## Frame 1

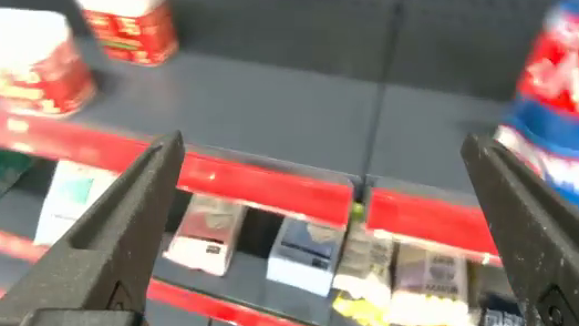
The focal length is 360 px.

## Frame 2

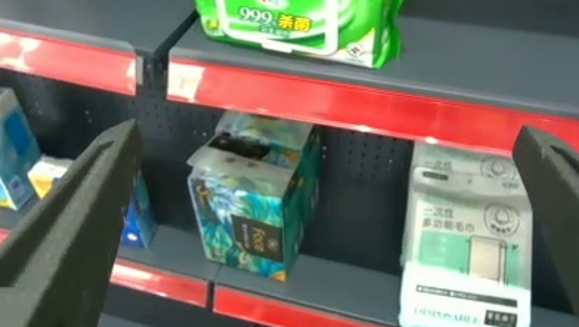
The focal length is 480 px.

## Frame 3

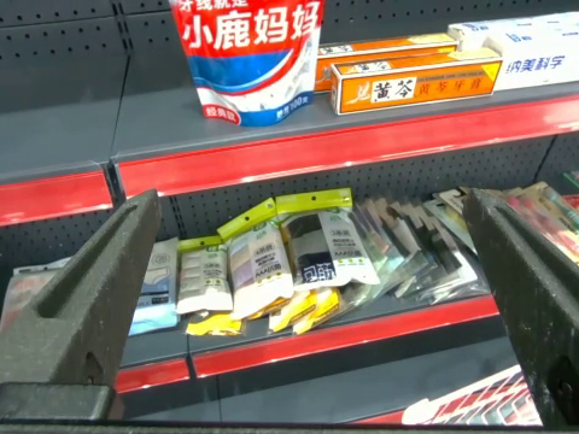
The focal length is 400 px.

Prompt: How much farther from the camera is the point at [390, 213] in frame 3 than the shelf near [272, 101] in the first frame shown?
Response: 18.3 inches

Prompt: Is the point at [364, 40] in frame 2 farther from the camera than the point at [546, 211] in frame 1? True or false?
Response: true

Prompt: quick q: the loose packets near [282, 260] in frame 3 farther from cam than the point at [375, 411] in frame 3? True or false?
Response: false

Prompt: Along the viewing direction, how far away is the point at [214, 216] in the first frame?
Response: about 28.0 inches

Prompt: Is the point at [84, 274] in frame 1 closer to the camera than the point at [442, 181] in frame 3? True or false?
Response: true

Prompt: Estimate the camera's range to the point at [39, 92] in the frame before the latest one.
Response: about 31.6 inches

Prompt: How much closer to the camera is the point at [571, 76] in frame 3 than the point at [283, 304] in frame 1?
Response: 6.4 inches

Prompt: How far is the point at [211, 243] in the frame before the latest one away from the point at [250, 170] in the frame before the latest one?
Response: about 5.8 inches

